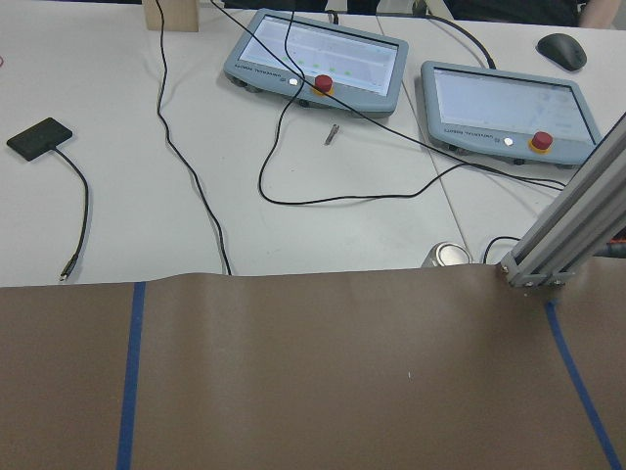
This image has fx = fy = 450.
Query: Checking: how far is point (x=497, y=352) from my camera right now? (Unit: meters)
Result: around 0.430 m
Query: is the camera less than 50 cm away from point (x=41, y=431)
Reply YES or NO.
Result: YES
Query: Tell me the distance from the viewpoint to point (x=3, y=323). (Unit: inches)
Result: around 15.2 in
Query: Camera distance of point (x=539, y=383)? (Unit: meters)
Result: around 0.418 m
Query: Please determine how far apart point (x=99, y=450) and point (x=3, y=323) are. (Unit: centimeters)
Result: around 14.2 cm
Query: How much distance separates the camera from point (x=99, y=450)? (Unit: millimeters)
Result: around 341 mm
